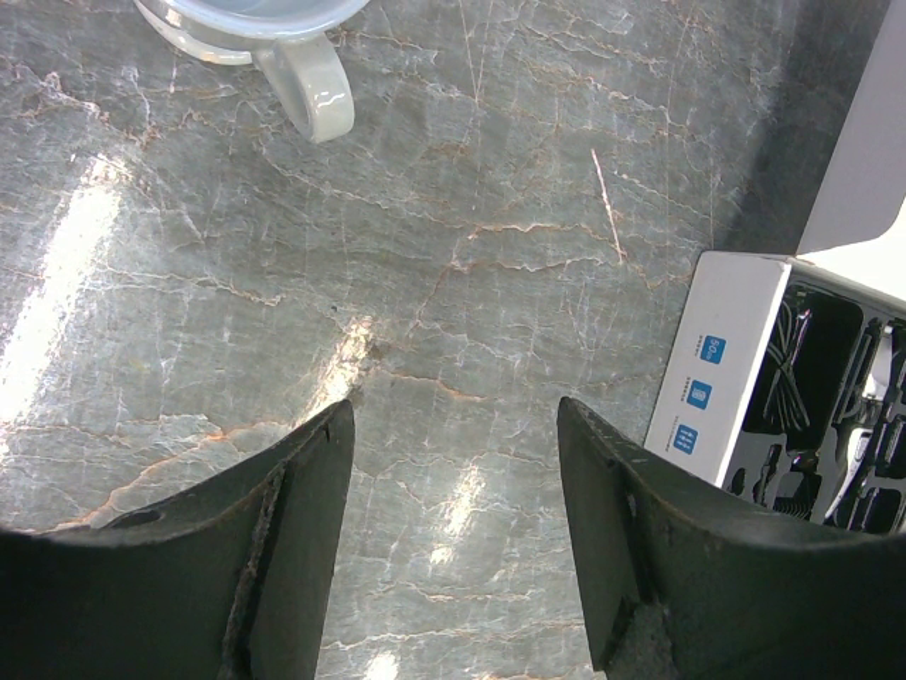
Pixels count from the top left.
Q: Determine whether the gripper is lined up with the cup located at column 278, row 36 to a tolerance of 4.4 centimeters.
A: no
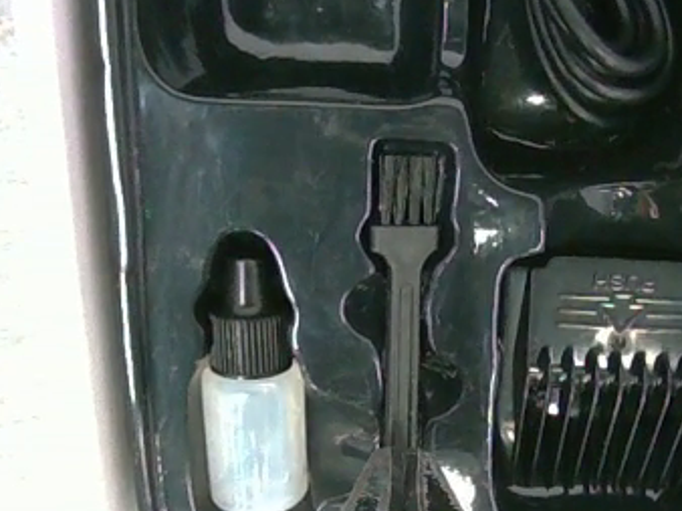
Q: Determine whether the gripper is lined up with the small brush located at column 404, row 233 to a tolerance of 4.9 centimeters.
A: yes
